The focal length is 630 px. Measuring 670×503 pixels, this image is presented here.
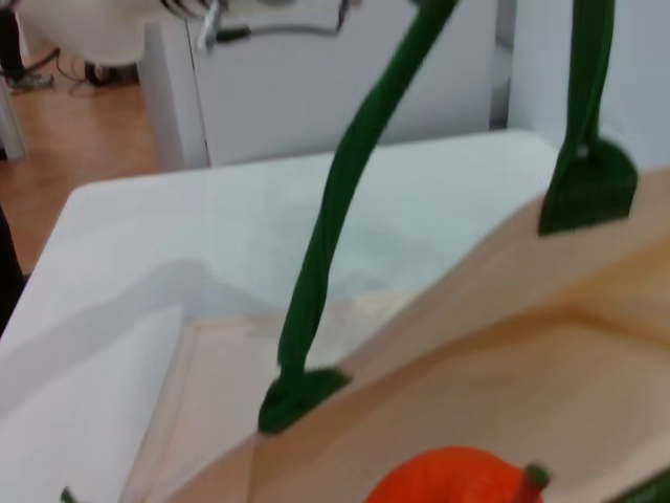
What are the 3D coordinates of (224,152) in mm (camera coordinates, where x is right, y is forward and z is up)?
(-149, 804, 127)

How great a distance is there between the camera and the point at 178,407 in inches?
16.79

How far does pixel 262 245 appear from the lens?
1.998 ft

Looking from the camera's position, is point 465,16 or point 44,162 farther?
point 44,162

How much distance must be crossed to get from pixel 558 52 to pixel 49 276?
581mm

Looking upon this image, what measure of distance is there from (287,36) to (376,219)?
274 millimetres

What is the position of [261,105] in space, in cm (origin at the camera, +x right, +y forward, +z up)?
(-10.0, 78.9, 18.3)

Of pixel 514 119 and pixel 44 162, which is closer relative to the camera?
pixel 514 119

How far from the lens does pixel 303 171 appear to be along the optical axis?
759 mm

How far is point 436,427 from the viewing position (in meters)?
0.39

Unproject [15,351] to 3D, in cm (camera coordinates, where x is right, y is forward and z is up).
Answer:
(-25.1, 49.2, -7.6)

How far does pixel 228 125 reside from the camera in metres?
0.79

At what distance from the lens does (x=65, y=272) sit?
59.0cm

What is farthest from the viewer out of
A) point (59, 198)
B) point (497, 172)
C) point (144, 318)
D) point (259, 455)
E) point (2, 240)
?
point (59, 198)

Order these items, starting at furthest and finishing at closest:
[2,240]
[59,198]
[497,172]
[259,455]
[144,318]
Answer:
[59,198]
[2,240]
[497,172]
[144,318]
[259,455]

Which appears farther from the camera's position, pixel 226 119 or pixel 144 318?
pixel 226 119

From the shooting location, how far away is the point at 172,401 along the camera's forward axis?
1.414 ft

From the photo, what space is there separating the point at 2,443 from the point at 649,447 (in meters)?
0.39

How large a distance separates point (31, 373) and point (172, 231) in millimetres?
219

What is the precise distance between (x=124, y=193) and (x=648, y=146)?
55.8 cm

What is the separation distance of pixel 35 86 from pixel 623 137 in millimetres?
3785

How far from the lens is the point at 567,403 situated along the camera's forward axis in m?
0.40

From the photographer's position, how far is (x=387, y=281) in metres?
0.54
